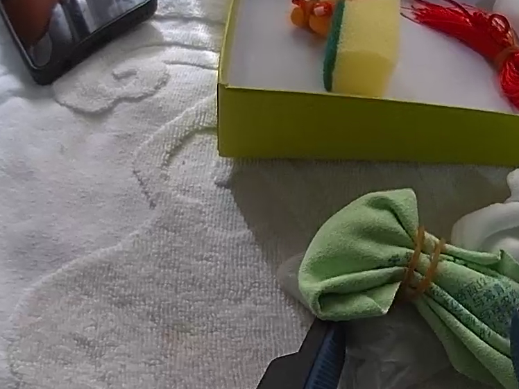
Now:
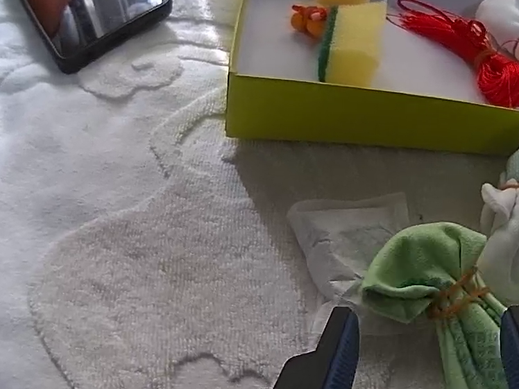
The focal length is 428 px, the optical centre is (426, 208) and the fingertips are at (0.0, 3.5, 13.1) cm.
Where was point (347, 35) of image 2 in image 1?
[356, 33]
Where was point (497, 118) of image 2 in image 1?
out of view
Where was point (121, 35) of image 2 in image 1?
[102, 38]
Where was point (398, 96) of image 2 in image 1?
[418, 107]
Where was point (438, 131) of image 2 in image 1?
[463, 145]
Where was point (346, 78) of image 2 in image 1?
[358, 86]
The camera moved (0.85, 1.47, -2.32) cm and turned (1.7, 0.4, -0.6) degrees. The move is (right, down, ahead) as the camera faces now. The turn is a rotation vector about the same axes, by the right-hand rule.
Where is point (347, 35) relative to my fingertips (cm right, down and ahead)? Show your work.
Match in image 1: (356, 33)
Lens distortion: too large to triangulate
Depth ≈ 18.4 cm
Right of the camera ≈ -3.7 cm
Down from the camera ≈ -8.0 cm
From the fingertips = (right, down, depth) − fingertips = (-3.7, -8.0, 18.4) − (0.0, 3.5, 13.1) = (-3.7, -11.5, 5.3) cm
Between the fingers? no
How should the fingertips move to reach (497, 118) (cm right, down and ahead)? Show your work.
Match in image 1: out of view, so can't triangulate
Depth ≈ 19.1 cm
Right of the camera = (x − centre x) × depth / focal length = (497 − 426) × 19.1 / 428 = 3.2 cm
Down from the camera = (y − centre y) × depth / focal length = (118 − 208) × 19.1 / 428 = -4.0 cm
From the fingertips = (right, down, depth) − fingertips = (3.2, -4.0, 19.1) − (0.0, 3.5, 13.1) = (3.2, -7.5, 6.0) cm
Between the fingers? no
